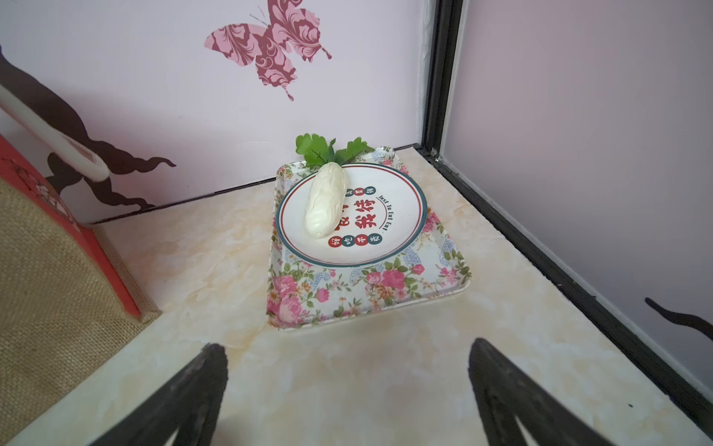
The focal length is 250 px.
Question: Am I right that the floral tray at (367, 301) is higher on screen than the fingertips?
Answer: Yes

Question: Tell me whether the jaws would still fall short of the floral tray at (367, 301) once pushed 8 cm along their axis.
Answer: Yes

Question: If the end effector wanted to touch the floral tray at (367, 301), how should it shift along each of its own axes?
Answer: 1.9 cm to the right, 10.9 cm down, 13.8 cm forward

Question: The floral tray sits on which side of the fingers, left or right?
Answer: Right

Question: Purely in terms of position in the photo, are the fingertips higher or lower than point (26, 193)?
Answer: Lower

